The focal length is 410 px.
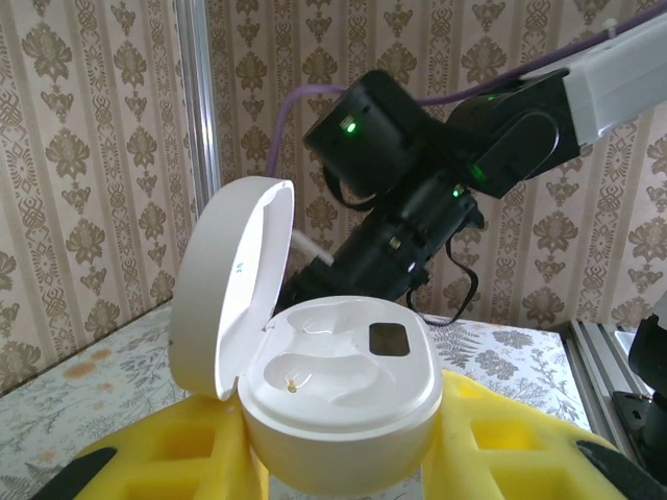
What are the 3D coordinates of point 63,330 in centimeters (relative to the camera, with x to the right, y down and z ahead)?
(-41.6, 12.2, 61.0)

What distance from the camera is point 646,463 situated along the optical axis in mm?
409

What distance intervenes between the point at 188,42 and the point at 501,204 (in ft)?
2.162

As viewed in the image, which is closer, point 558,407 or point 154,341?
point 558,407

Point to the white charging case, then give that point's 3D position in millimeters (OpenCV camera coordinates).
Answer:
[349,400], at (2, 26, 69)

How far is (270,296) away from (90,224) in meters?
0.652

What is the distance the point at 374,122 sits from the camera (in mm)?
255

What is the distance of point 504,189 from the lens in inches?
10.32

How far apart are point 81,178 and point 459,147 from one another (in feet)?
1.941

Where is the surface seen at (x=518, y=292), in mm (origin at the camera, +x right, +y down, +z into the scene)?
(326, 75, 727)

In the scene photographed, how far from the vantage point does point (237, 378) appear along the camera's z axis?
0.077 metres

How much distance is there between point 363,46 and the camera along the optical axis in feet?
2.303

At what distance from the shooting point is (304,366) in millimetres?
78

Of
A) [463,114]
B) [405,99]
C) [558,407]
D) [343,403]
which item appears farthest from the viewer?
[558,407]

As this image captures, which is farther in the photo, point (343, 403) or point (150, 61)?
point (150, 61)

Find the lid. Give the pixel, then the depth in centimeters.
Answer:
[224,286], 6.8 centimeters

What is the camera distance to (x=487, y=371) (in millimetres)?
571

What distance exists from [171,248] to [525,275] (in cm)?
67.6

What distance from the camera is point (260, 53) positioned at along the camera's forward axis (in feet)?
2.508
